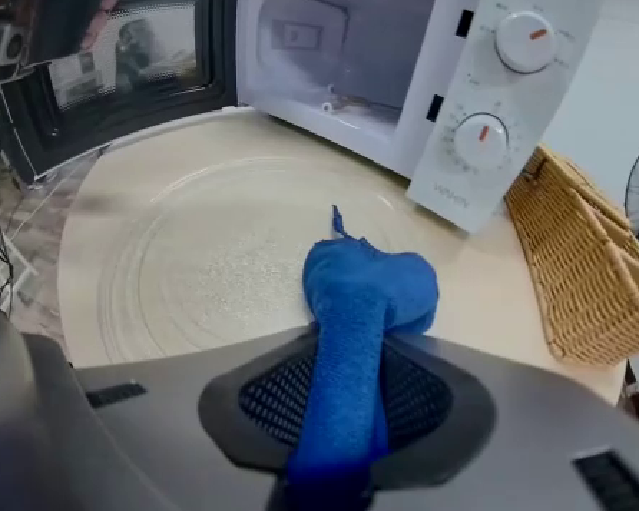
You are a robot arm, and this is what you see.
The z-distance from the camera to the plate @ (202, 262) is 15.8cm.
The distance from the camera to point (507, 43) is 6.2cm.
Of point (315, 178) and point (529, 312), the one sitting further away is point (315, 178).
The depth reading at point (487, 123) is 10.4cm.
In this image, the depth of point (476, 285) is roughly 16.0cm.
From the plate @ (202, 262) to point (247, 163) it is 13.6cm.
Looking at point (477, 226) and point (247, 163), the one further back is point (247, 163).
